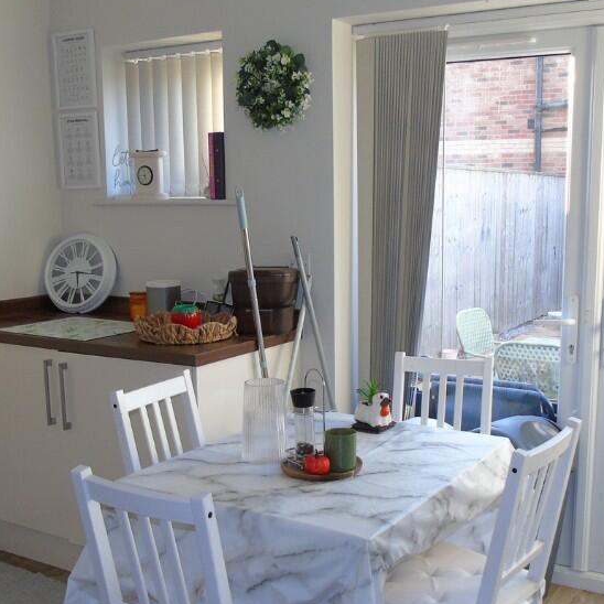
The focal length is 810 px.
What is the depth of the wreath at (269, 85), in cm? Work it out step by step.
Endpoints: (273, 39), (273, 129)
Actual size ≈ 33.8 cm
Size in the image = 129 - 39 = 90 px
Distance from the camera = focal length × actual size / size in the image = 810 × 33.8 / 90 = 304.2 cm
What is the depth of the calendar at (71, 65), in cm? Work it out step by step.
Endpoints: (72, 32), (77, 109)
Actual size ≈ 32.5 cm
Size in the image = √((77 - 72)² + (109 - 32)²) = 77 px
Distance from the camera = focal length × actual size / size in the image = 810 × 32.5 / 77 = 341.9 cm
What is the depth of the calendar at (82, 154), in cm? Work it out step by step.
Endpoints: (76, 112), (81, 189)
Actual size ≈ 32.7 cm
Size in the image = √((81 - 76)² + (189 - 112)²) = 77 px
Distance from the camera = focal length × actual size / size in the image = 810 × 32.7 / 77 = 344.0 cm
